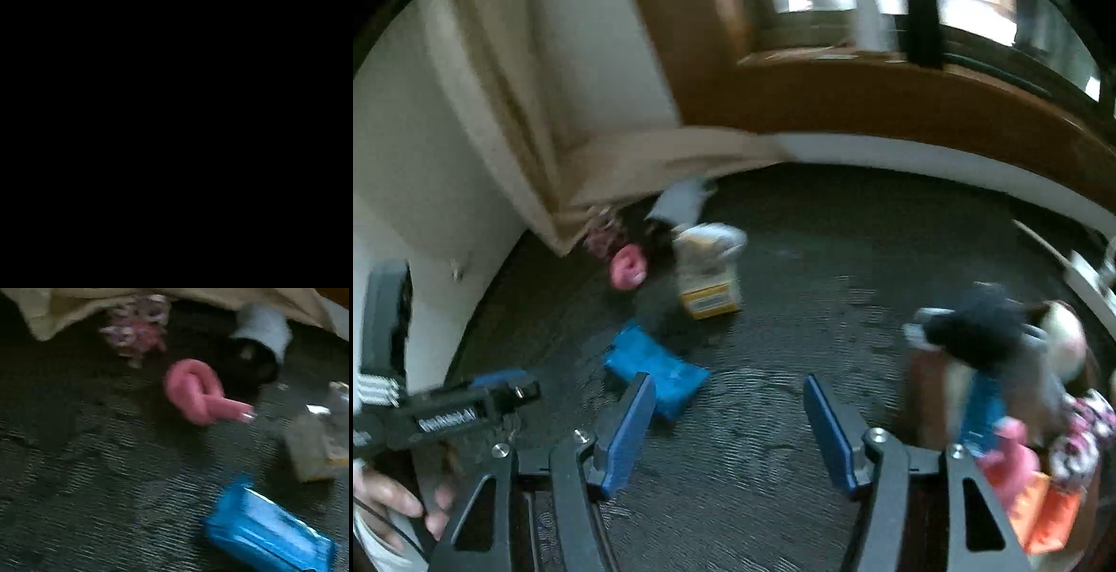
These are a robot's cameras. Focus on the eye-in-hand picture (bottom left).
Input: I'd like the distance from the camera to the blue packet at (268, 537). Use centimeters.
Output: 18.2 centimeters
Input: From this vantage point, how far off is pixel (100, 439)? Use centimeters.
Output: 22.2 centimeters
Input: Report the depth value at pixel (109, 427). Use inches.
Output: 9.0 inches
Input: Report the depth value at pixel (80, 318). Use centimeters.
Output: 28.0 centimeters
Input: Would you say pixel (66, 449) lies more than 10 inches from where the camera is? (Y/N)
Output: N
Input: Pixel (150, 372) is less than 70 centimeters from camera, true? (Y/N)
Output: Y
